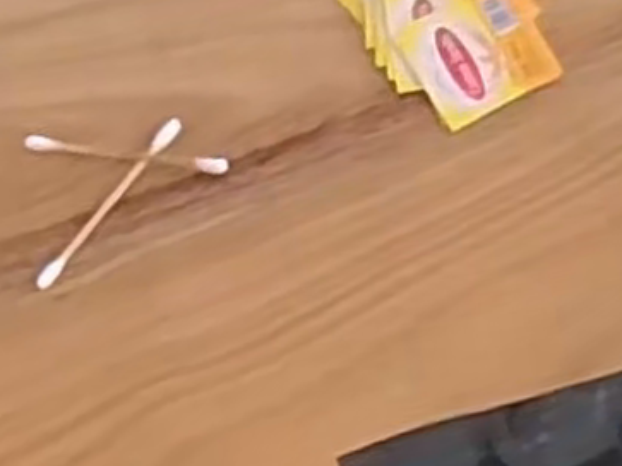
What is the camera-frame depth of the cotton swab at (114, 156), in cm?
45.2
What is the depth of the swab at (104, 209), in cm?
44.7
